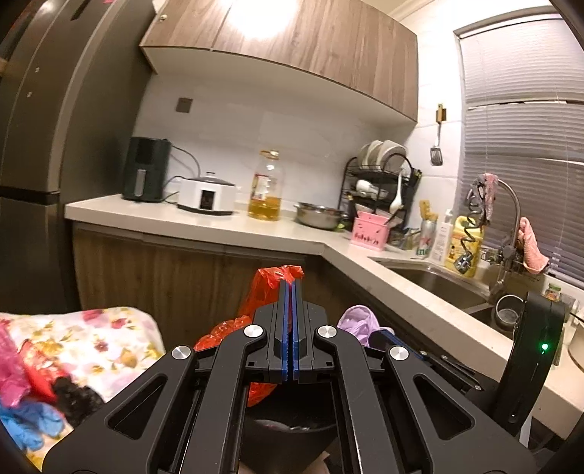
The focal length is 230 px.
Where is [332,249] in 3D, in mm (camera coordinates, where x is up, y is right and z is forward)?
(-42, 133, 745)

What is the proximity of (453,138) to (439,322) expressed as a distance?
0.990 meters

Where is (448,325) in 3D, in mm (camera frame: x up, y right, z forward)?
(-154, 268, 308)

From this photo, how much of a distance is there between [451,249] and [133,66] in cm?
165.8

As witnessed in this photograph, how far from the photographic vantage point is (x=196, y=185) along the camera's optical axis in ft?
2.903

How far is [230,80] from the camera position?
3.429 feet

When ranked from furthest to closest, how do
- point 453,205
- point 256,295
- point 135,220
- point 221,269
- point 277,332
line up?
point 453,205
point 221,269
point 135,220
point 256,295
point 277,332

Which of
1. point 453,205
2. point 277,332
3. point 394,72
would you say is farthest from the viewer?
point 394,72

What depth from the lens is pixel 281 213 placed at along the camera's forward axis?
1.346 m

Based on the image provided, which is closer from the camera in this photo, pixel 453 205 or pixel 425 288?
pixel 425 288

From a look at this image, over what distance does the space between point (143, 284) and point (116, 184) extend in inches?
25.09

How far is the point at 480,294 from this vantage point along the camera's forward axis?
0.577 metres

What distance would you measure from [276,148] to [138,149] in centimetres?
76.3

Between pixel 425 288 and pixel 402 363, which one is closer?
pixel 402 363

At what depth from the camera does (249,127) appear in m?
1.190

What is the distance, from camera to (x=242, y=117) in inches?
45.71

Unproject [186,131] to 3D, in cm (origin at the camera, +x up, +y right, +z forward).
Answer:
(58.0, -58.4, 108.3)

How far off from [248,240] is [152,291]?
404 mm

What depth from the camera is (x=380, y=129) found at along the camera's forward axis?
141.8 cm

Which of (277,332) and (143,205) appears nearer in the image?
(277,332)

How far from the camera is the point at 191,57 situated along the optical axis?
2.527 feet

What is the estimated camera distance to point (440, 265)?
0.825 metres

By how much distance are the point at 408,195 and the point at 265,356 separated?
1239 mm
